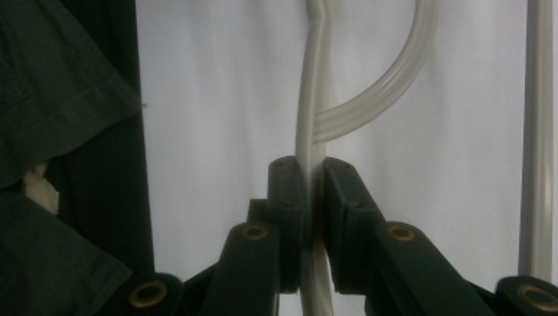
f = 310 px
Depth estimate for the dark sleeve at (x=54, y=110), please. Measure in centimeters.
approx. 26 cm
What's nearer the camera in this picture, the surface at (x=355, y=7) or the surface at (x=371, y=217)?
the surface at (x=371, y=217)
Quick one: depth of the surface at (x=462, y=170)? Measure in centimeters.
approx. 20 cm
